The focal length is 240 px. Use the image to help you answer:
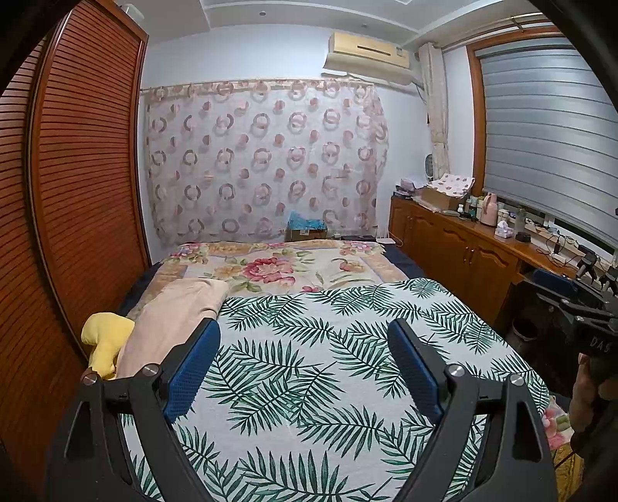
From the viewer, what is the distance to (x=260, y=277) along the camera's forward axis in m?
1.108

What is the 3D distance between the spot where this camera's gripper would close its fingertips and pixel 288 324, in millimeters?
302

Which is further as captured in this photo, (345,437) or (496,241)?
(496,241)

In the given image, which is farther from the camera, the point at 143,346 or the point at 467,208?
the point at 467,208

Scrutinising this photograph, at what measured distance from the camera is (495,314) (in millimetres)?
1044

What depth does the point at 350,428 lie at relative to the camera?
235mm

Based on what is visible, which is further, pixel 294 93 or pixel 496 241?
pixel 294 93

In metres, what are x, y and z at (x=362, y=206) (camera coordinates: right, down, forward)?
(0.559, -0.512, 2.161)

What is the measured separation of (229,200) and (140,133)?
110.1 centimetres

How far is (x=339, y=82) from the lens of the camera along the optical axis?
168.0cm

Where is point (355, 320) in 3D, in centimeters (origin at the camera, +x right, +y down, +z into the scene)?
(9.8, 11.0, 42.4)

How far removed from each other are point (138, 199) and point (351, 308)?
118.8 centimetres

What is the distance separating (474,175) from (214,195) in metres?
2.213

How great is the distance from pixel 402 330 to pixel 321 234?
1.896 m

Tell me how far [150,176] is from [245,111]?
101.2cm

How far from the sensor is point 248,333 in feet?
1.300

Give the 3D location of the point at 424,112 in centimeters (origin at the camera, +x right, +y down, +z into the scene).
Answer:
(125.2, -151.9, 188.0)

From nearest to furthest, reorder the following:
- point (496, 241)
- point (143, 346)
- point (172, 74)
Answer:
1. point (143, 346)
2. point (496, 241)
3. point (172, 74)

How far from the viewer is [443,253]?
1.540m

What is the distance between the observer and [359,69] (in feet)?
5.142

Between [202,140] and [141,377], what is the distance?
210.5 centimetres

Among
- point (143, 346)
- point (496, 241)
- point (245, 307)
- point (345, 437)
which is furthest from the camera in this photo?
point (496, 241)

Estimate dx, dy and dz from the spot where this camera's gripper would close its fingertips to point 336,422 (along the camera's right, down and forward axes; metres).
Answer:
(0.041, 0.165, 0.114)

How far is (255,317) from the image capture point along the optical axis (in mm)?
435

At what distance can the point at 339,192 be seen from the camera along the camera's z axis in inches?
82.25

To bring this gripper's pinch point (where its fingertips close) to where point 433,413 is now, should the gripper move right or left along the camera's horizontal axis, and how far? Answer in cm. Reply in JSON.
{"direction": "right", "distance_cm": 4.4}

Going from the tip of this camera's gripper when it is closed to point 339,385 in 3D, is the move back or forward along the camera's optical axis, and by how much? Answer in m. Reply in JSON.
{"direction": "forward", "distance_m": 0.168}
